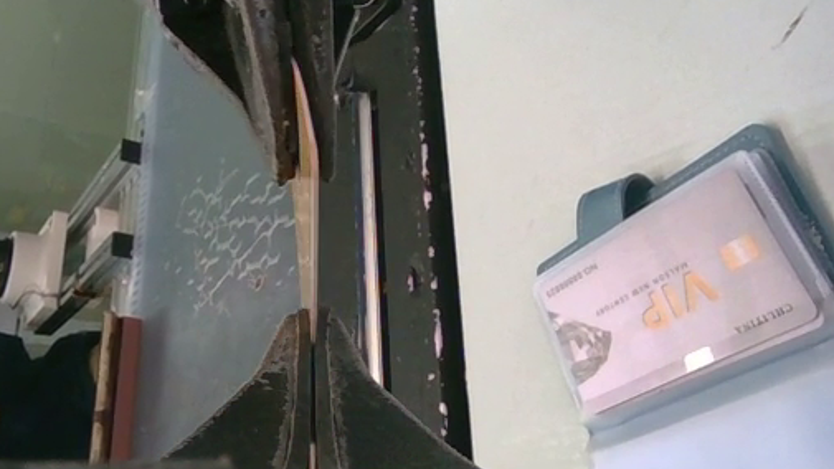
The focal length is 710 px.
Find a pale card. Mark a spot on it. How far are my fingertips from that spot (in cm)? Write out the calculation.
Where the fingertips would meet: at (314, 330), depth ≈ 14.9 cm
Pale card: at (682, 291), depth ≈ 23.6 cm
Forward = object depth − fingertip depth = 23.6 − 14.9 = 8.7 cm
Right of the fingertips ≈ 12.2 cm
Down from the fingertips ≈ -0.3 cm
Total distance = √(forward² + right² + down²) = √(8.7² + 12.2² + (-0.3)²) = 15.0 cm
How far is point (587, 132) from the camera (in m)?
0.303
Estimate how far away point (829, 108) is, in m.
0.222
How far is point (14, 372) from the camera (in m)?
1.078
